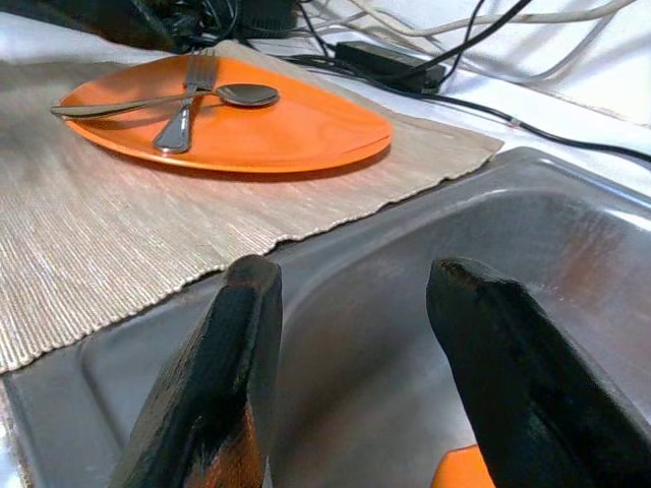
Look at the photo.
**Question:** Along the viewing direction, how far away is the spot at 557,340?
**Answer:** Roughly 6.5 cm from the viewpoint.

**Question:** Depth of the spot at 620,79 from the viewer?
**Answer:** 38.1 cm.

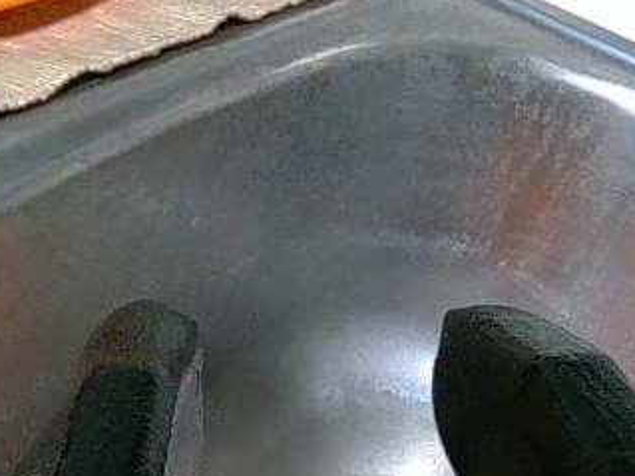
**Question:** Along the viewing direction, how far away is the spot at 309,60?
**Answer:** Roughly 26.7 cm from the viewpoint.

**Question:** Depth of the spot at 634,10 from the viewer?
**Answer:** 38.0 cm.

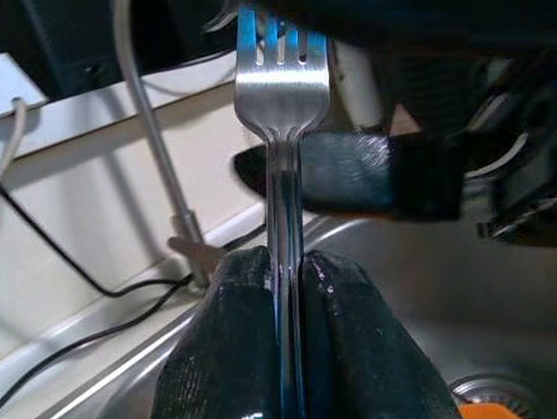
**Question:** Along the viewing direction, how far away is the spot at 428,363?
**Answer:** Roughly 6.5 cm from the viewpoint.

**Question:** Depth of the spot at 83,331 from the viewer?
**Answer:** 46.5 cm.

